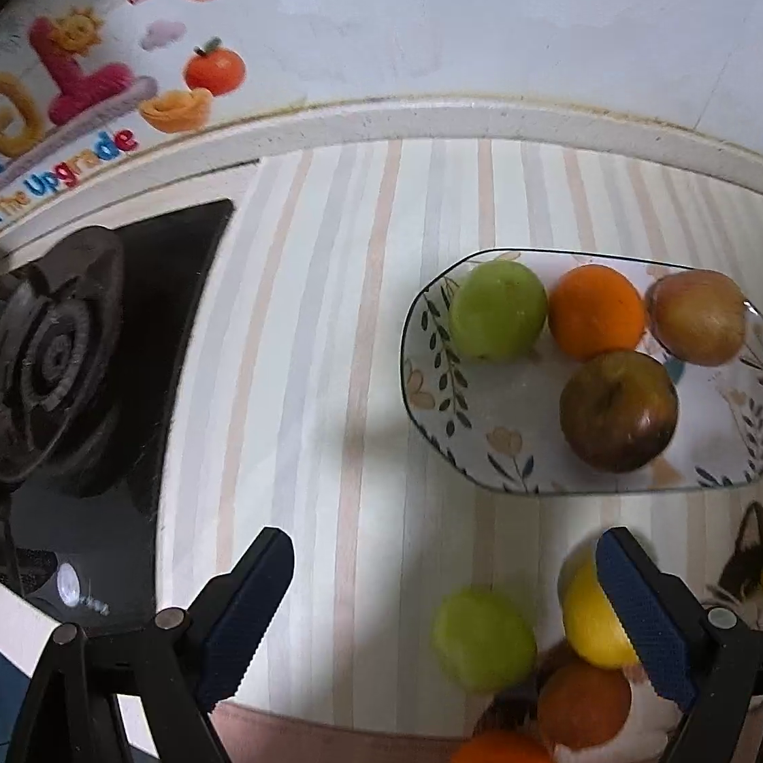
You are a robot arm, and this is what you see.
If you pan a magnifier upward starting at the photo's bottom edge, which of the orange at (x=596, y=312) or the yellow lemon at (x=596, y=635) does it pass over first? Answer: the yellow lemon
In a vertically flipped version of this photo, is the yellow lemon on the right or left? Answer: right
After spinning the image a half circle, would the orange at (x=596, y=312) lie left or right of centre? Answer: left
